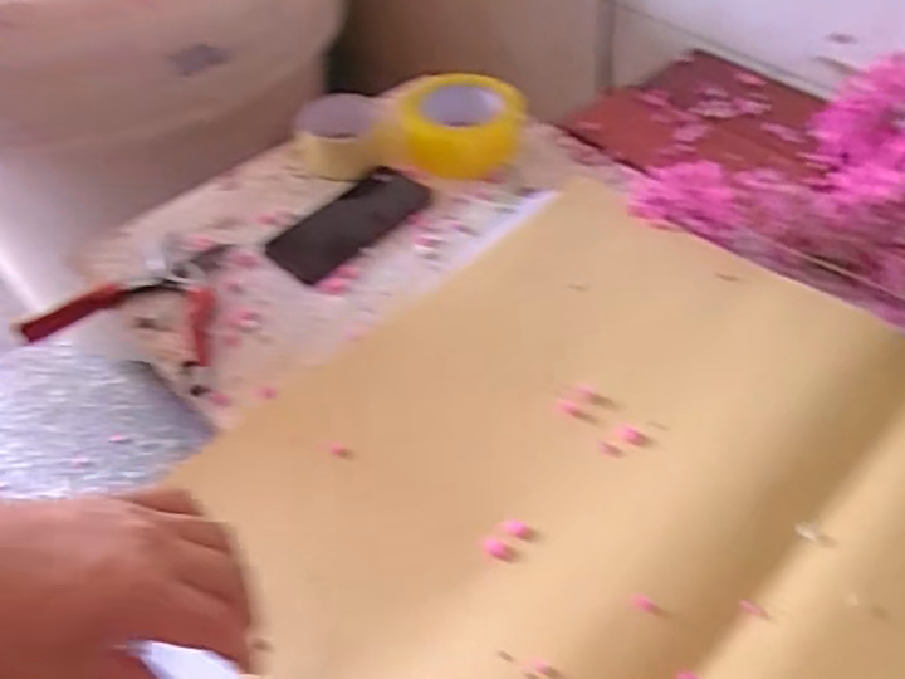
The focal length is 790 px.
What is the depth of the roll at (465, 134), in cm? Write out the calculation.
Edges: (388, 125), (525, 125)
Actual size across the line of sight: about 13.9 cm
Apparent size = 525 - 388 = 137 px
Distance = focal length * actual size / apparent size = 790 * 13.9 / 137 = 80.2 cm
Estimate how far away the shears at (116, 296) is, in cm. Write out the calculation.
Edges: (15, 325), (211, 350)
Actual size across the line of sight: about 16.6 cm
Apparent size = sqrt((211 - 15)^2 + (350 - 325)^2) = 198 px
Distance = focal length * actual size / apparent size = 790 * 16.6 / 198 = 66.2 cm
